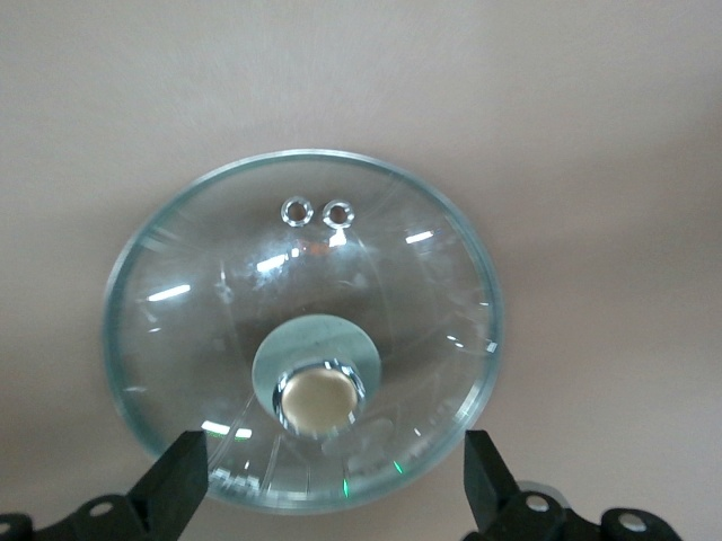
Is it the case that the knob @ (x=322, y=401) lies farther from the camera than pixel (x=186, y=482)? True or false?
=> True
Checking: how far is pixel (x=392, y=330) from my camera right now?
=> Maybe 0.269 m.
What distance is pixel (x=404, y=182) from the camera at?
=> 0.243 m, roughly.
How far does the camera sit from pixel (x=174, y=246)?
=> Somewhere near 0.233 m.
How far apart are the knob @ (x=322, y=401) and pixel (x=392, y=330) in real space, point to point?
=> About 0.072 m, straight-line.
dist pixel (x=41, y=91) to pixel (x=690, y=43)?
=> Roughly 0.342 m in a straight line.
